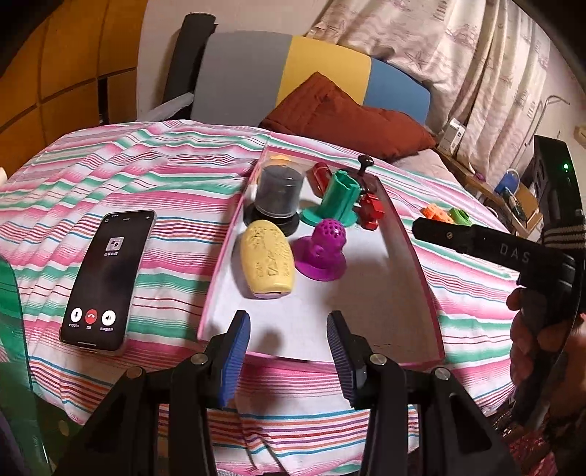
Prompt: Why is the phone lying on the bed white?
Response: The phone on the bed is actually black.

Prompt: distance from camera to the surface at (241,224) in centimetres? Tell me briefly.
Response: The surface at (241,224) appears at a camera distance of 22.0cm.

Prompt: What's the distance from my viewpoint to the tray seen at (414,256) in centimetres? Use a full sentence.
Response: The estimated depth of the tray seen at (414,256) from the camera is 21.8cm.

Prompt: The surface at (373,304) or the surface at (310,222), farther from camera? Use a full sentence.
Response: Out of the surface at (373,304) and the surface at (310,222), the one further from the camera is the surface at (310,222).

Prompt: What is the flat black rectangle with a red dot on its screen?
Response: It is a smartphone lying on the striped bedding.

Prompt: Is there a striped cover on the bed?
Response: Yes, there is.

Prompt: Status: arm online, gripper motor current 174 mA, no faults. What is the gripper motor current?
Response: 174 mA

